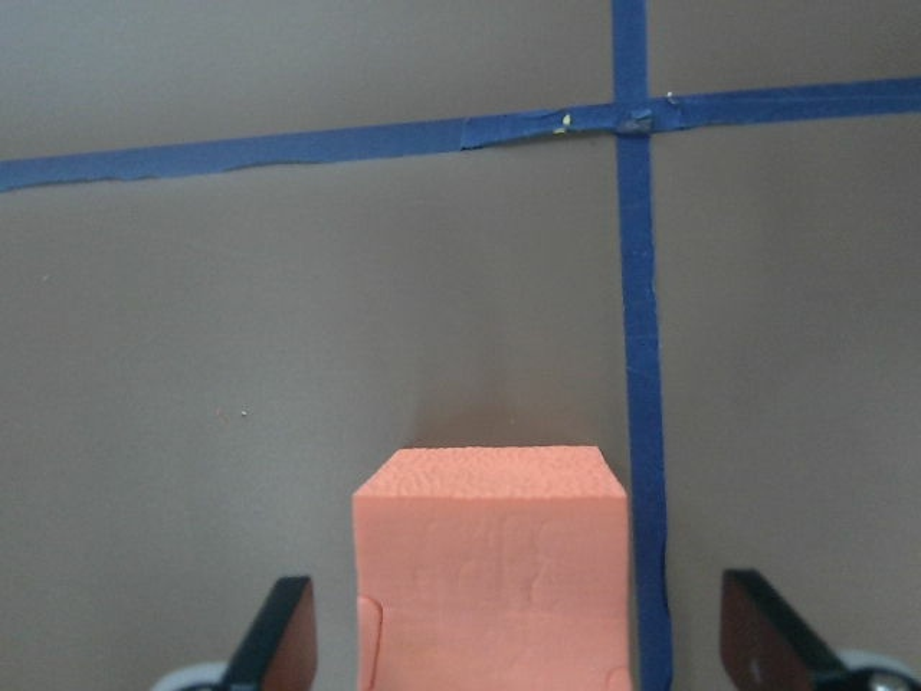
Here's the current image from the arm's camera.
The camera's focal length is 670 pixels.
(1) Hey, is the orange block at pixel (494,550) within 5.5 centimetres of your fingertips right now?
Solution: yes
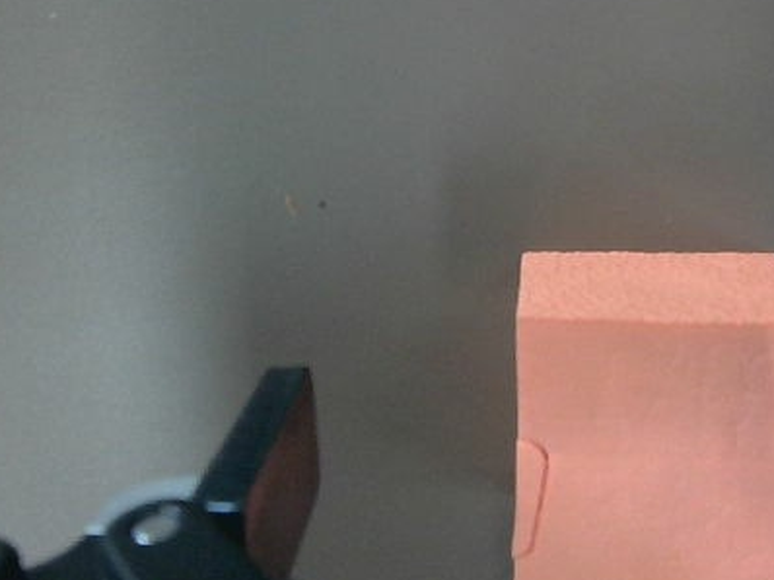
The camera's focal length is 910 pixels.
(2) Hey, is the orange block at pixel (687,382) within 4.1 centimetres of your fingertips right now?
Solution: yes
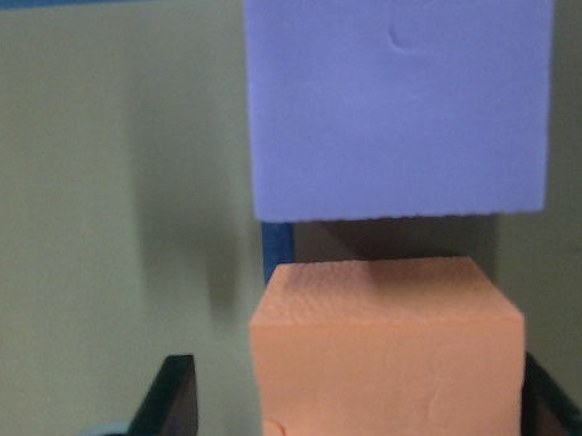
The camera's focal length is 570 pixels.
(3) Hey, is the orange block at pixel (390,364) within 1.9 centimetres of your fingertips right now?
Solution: no
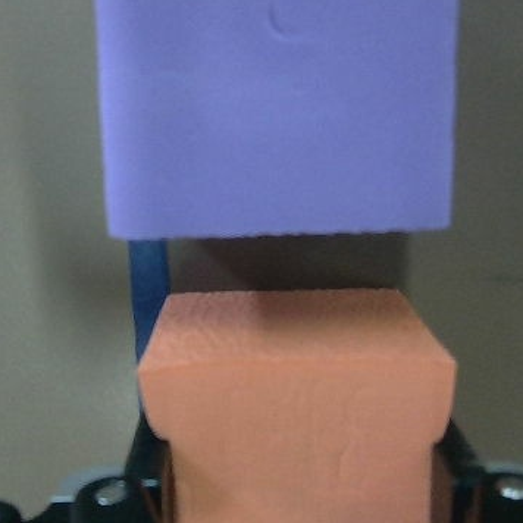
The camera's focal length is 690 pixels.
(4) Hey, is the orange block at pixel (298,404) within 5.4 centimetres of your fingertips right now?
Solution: yes
